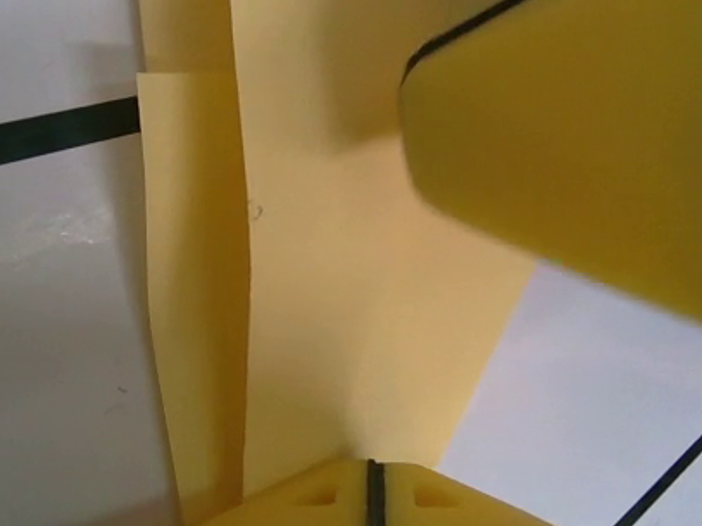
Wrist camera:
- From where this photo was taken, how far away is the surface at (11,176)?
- 7.0 centimeters
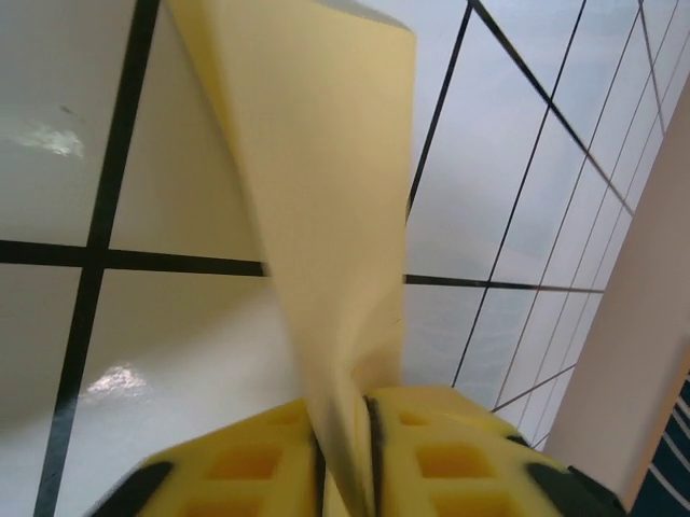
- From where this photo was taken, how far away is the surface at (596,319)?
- 58.7 centimeters
